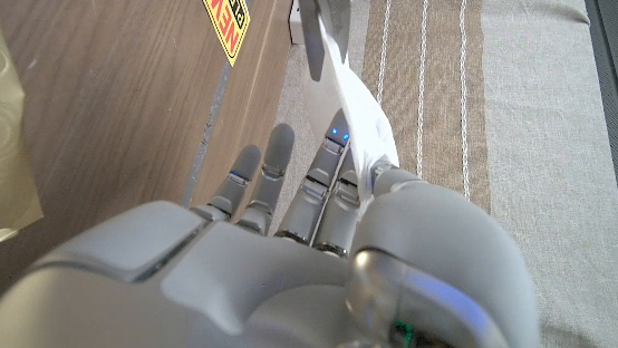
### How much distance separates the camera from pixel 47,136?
About 17.5 cm.

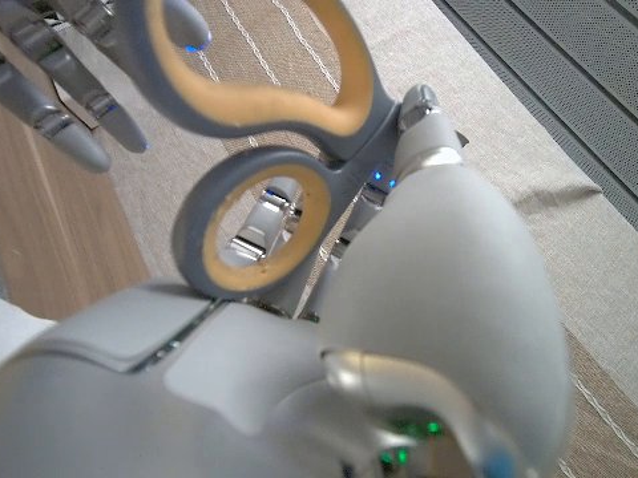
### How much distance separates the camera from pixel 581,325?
About 46.0 cm.

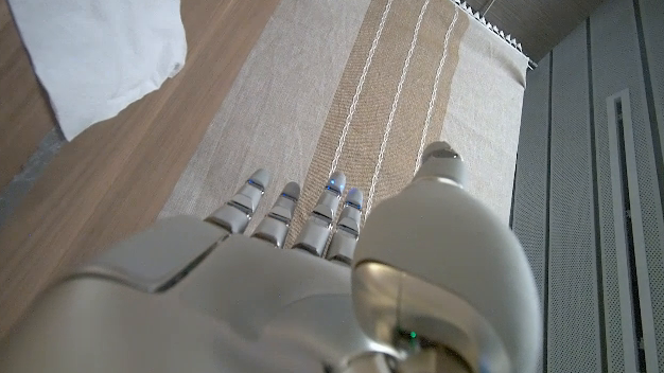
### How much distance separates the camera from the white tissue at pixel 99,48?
About 20.0 cm.

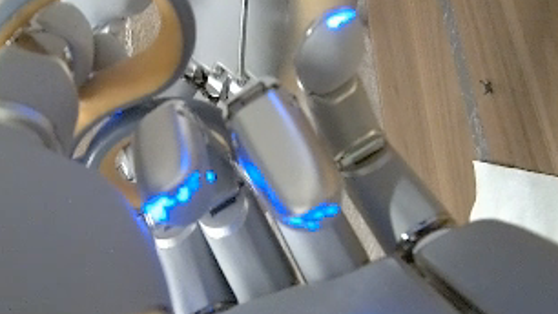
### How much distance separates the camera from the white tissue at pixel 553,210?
About 26.2 cm.

